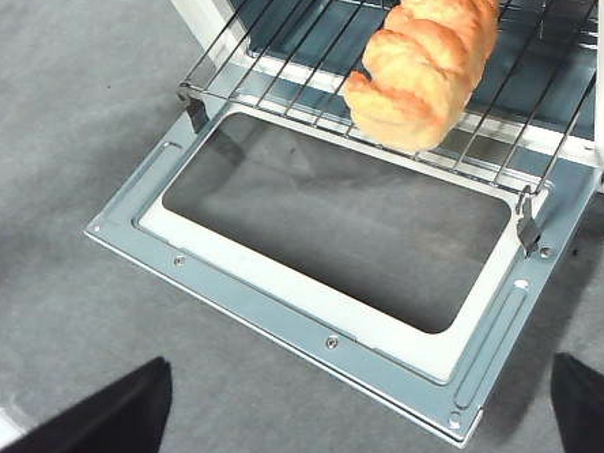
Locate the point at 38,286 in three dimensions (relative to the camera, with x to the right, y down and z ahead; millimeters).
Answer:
(-198, 45, 488)

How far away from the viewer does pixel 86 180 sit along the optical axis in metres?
0.534

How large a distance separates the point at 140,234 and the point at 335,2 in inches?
9.25

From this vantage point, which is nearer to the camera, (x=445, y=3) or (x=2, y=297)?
(x=445, y=3)

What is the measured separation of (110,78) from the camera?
23.59 inches

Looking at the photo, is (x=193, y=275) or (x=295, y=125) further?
(x=295, y=125)

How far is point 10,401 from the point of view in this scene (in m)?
0.439

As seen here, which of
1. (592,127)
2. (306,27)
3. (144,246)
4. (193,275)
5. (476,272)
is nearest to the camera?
(592,127)

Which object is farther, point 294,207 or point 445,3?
point 294,207

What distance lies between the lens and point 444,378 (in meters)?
0.302

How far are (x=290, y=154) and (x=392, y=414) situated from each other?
0.701ft

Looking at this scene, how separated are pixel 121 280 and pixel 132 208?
0.058 m

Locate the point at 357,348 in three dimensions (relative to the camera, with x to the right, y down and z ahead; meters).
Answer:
(0.029, 0.066, 0.327)

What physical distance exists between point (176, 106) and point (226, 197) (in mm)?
123

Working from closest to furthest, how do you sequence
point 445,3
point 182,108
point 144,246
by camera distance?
point 445,3, point 144,246, point 182,108

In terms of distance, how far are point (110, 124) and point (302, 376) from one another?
313 millimetres

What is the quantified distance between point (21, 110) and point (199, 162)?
0.232m

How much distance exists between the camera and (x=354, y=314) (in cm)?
33.8

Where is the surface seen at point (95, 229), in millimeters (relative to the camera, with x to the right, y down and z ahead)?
(-139, 2, 435)

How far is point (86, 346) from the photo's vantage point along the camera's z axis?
17.36 inches

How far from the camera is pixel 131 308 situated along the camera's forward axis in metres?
0.446

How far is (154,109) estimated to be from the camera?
21.73 inches

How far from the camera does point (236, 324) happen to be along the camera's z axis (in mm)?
407
